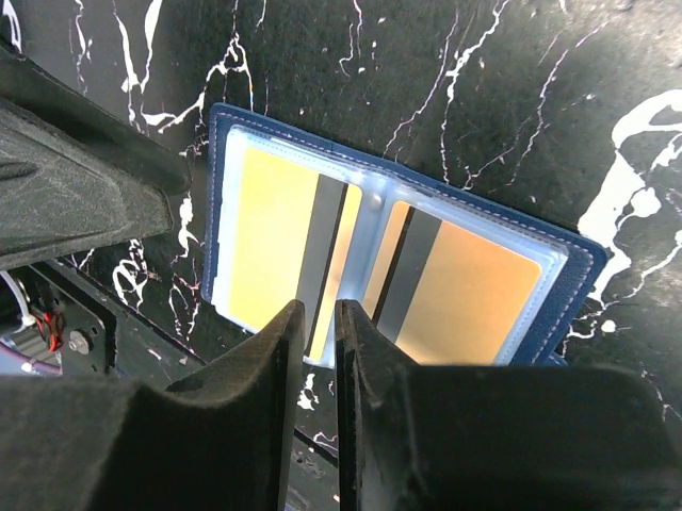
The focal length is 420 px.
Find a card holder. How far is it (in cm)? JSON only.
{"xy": [465, 279], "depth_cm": 14.5}
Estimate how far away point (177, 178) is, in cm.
17.4
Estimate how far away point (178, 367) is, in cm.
27.5
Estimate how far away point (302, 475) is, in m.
0.254
